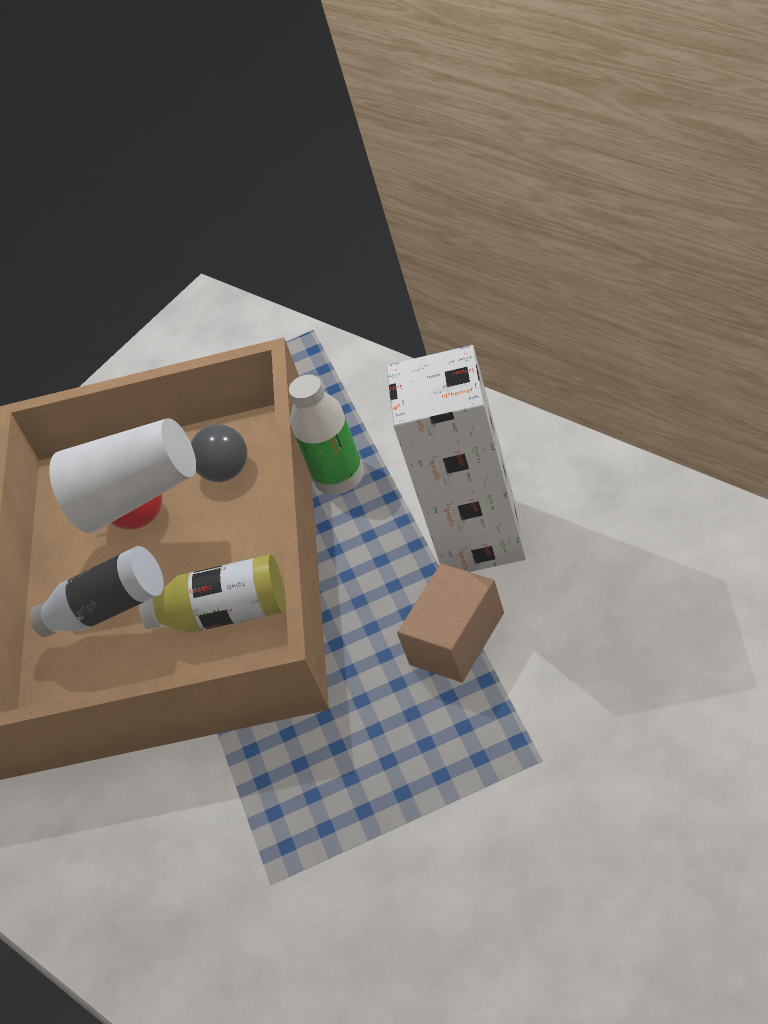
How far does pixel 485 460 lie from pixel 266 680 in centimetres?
25.7

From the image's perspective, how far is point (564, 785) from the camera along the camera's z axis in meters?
1.246

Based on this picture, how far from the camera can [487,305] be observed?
2.013m

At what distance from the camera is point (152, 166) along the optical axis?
3.460 m

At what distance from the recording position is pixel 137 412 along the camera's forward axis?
1.601 metres

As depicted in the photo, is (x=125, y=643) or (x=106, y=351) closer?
(x=125, y=643)

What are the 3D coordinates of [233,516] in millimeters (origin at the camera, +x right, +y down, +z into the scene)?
(-145, 4, 1520)

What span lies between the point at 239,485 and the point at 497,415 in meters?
0.261

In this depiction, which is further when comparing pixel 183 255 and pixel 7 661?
pixel 183 255

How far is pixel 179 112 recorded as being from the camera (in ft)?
11.732

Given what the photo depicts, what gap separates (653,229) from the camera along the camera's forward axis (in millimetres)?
1699

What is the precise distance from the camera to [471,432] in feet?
4.197

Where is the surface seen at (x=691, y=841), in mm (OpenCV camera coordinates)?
(232, 248, 1189)

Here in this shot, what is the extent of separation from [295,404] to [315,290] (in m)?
1.643

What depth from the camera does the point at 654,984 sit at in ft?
3.688

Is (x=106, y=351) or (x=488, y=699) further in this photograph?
(x=106, y=351)

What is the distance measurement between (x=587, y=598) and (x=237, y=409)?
447 mm

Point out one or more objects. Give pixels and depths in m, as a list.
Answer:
- bottle (99,593): 1.391 m
- box (455,459): 1.301 m
